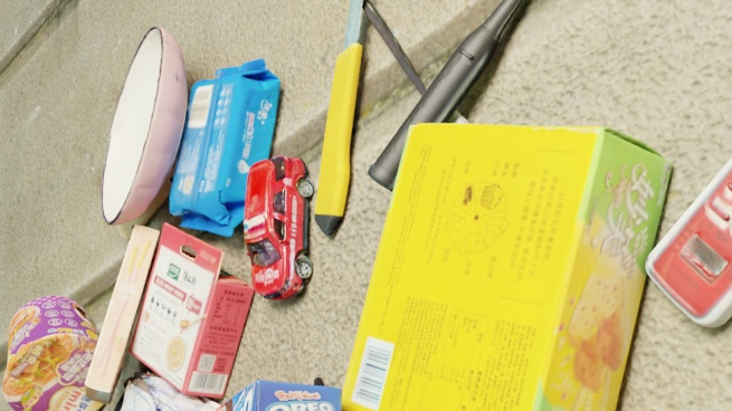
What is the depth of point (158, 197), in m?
1.036
